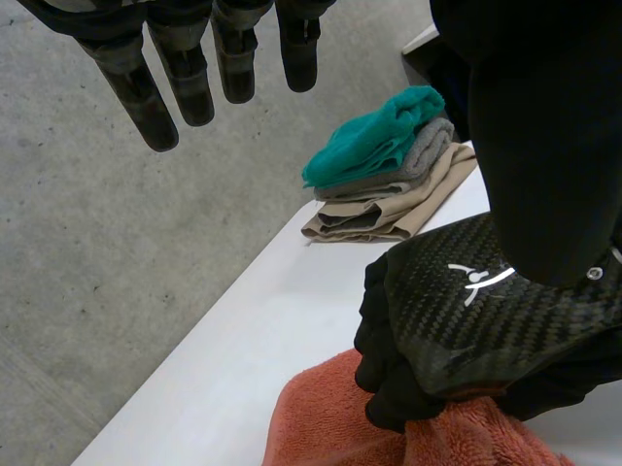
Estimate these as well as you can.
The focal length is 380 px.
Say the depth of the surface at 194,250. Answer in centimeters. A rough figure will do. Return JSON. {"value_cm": 74}
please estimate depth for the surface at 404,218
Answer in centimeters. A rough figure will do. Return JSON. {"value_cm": 52}
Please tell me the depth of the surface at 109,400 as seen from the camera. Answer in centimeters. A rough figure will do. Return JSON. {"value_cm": 59}
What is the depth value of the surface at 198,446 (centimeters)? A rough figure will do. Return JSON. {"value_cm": 40}
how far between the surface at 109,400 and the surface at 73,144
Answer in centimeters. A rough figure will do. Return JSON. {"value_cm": 41}
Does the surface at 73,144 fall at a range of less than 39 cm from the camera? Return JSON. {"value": false}
